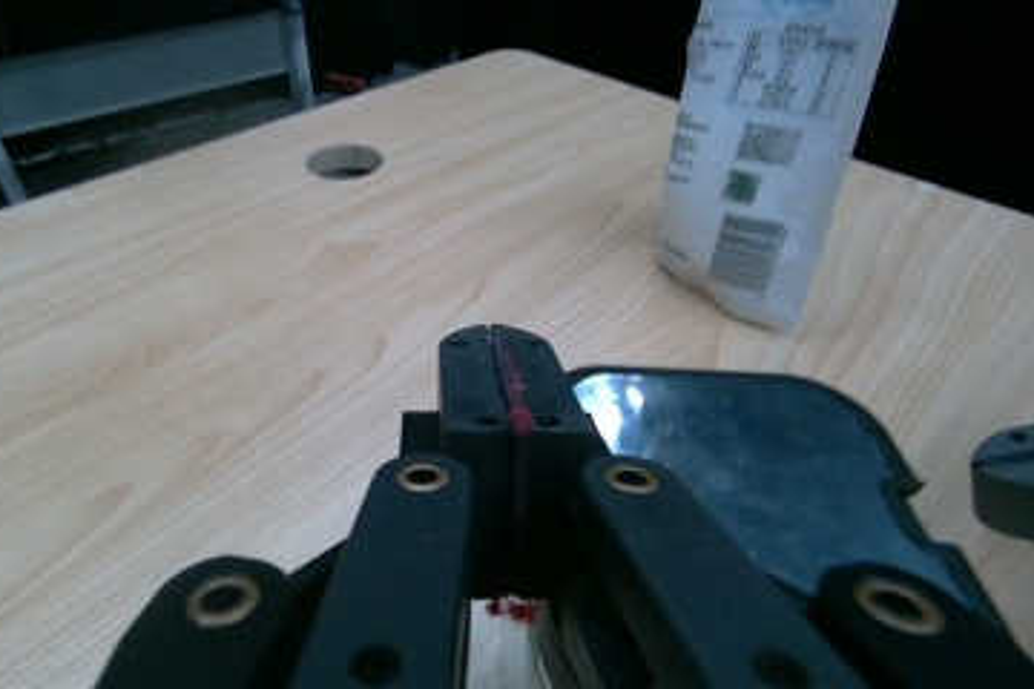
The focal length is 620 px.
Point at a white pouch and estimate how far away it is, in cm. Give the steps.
Pixel: (785, 53)
Edges: (678, 118), (846, 168)
Size in pixels = sqrt((846 - 678)^2 + (168 - 118)^2) = 175 px
True size ≈ 6.8 cm
Distance = focal length * true size / size in pixels = 620 * 6.8 / 175 = 24.1 cm
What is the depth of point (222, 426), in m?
0.24
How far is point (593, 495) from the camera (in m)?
0.07
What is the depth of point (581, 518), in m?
0.07
